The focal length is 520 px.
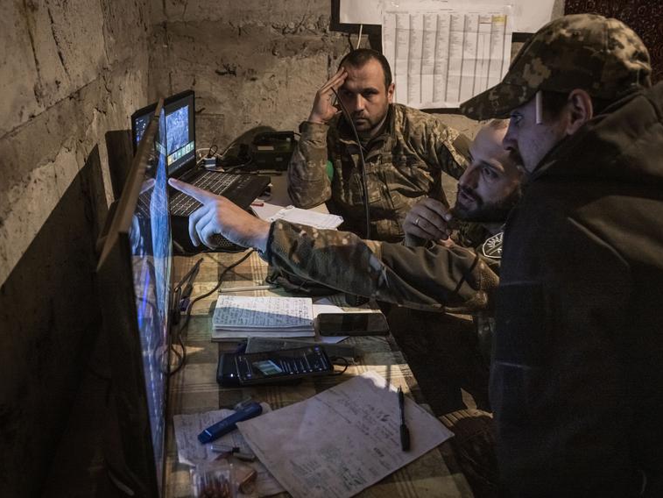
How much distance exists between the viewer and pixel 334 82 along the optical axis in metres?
2.32

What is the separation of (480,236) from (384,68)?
1.02 meters

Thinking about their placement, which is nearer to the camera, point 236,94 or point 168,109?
point 168,109

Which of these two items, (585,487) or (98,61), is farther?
(98,61)

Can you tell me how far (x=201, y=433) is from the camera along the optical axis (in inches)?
36.7

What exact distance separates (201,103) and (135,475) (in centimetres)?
227

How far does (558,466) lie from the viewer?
825mm

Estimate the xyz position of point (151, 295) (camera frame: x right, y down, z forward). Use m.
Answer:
(-0.26, 0.07, 0.77)

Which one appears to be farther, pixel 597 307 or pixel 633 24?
pixel 633 24

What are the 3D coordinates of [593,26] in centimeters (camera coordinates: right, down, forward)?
(46, -39, 89)

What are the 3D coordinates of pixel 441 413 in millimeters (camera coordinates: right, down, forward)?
(393, 584, 1844)

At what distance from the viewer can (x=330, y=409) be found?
1013 mm

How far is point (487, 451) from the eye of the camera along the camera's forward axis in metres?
1.16

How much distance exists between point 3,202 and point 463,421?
1.03 m

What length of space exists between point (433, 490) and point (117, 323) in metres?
0.58

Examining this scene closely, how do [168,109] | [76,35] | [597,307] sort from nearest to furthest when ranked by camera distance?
[597,307]
[76,35]
[168,109]

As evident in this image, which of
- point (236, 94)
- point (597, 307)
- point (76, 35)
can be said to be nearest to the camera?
point (597, 307)

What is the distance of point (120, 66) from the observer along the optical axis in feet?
5.68

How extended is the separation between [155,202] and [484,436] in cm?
88

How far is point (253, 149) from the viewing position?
2.58 m

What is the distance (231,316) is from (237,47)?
1.78 m

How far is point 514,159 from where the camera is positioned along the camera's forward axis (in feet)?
3.27

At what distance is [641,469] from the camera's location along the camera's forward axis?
33.4 inches
